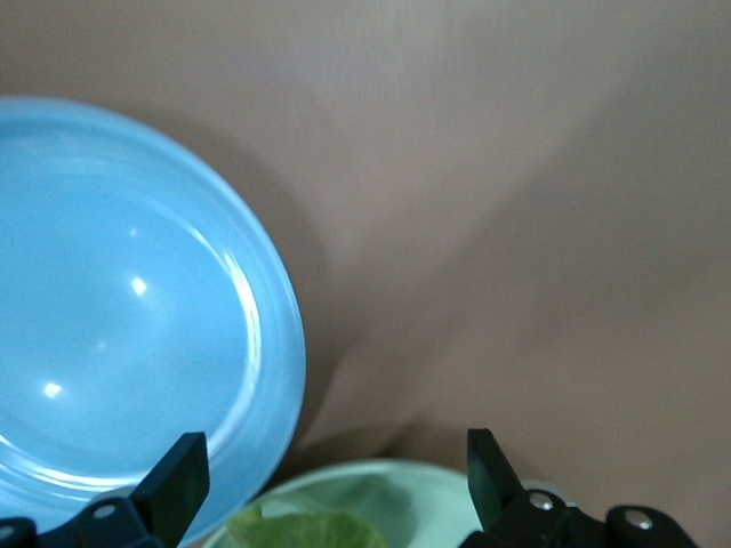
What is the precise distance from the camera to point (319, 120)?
19.0cm

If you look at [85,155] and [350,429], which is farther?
[350,429]

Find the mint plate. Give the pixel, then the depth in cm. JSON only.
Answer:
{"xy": [435, 497], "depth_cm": 21.9}

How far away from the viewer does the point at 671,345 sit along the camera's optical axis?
0.21m

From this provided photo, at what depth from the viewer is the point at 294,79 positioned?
18.6 centimetres

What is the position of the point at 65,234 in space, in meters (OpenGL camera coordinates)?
(-0.128, 0.017, -0.185)

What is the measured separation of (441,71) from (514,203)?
0.07 metres

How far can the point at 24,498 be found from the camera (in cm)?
19.9

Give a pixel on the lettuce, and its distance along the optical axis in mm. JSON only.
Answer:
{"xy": [302, 530], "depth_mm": 201}

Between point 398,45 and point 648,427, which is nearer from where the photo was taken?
point 398,45

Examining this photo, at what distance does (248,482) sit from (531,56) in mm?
225

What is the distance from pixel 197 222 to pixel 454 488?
0.17m

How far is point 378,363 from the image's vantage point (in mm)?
210

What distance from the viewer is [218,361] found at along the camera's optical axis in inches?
7.83

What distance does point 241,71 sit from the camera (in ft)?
0.60

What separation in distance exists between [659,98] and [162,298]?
0.24m

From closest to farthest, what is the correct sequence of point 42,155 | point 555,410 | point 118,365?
point 42,155 < point 118,365 < point 555,410

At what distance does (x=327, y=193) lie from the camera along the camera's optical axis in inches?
7.68

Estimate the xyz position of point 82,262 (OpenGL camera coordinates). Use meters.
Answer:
(-0.123, 0.006, -0.188)
